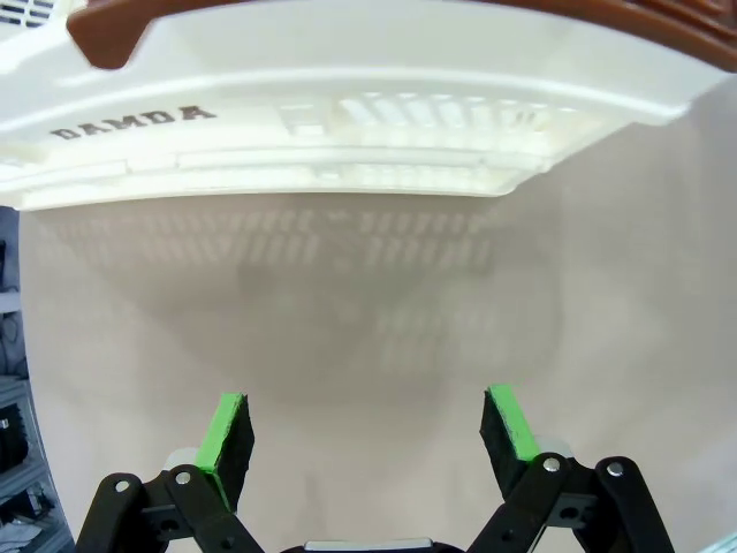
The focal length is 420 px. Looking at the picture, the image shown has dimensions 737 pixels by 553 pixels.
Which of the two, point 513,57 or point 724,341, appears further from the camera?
point 724,341

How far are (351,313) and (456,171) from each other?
0.347ft

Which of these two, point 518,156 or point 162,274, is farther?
point 162,274

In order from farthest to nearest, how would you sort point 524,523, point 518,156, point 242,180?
point 242,180 > point 518,156 > point 524,523

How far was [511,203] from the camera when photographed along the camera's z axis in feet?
0.83

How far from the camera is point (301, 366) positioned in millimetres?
257

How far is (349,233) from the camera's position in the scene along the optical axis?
0.26 metres

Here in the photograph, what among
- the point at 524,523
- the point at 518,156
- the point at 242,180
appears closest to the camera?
the point at 524,523

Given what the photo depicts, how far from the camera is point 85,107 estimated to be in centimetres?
9.5

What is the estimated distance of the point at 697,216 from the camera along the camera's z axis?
0.829 ft

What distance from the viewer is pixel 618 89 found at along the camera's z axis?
83 millimetres

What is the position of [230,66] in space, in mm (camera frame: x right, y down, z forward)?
(-32, -51, 86)

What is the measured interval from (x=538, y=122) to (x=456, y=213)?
0.13 metres

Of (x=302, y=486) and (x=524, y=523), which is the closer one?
(x=524, y=523)

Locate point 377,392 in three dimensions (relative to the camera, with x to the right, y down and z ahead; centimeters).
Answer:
(0.6, 6.9, 25.8)

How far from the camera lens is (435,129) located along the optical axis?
5.51 inches

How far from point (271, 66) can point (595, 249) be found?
246mm

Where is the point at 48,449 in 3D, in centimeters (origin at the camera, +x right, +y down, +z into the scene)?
(-27.1, 14.2, 25.9)

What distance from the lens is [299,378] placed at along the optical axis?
0.26 meters

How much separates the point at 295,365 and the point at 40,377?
221 millimetres

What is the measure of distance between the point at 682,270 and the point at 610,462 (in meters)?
0.25

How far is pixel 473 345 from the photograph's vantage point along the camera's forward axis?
25.7cm

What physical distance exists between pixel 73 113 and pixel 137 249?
6.87 inches
